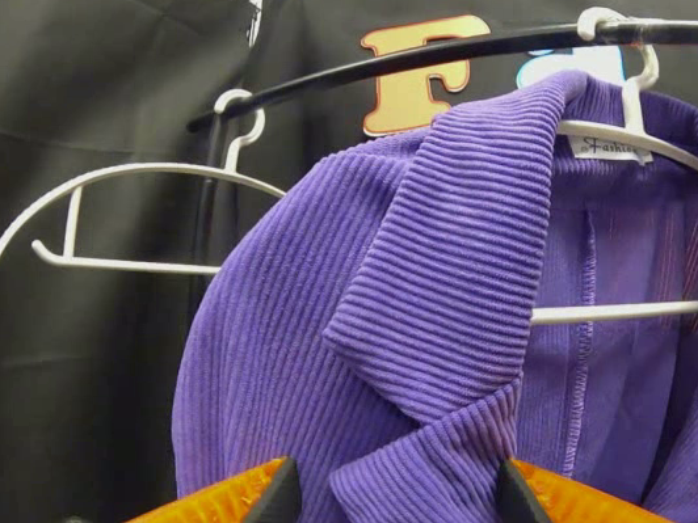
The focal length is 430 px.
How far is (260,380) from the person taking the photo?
14.3cm

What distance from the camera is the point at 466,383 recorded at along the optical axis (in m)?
0.12

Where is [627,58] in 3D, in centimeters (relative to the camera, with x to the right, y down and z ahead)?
(53.0, -46.6, 59.9)

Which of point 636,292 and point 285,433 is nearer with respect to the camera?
point 285,433

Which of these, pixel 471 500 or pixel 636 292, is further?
pixel 636 292

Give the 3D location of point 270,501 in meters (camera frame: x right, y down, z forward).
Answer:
(-0.027, 0.082, 0.107)

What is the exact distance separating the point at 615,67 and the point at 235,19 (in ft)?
3.06

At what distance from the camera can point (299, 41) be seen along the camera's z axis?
89.1 centimetres

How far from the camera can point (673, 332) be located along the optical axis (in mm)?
196

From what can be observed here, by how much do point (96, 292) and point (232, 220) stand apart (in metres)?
0.38

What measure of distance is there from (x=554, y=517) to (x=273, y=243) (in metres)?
0.14

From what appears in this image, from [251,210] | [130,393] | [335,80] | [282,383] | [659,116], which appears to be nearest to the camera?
[282,383]

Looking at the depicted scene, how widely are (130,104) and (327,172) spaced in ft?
2.36

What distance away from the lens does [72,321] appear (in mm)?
561

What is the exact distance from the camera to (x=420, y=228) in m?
0.13

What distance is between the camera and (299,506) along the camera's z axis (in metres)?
0.13

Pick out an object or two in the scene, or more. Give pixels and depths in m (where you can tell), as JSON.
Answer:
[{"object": "white hanger", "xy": [633, 108]}, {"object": "purple jacket", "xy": [408, 340], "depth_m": 0.126}]

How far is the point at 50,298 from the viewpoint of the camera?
526 millimetres
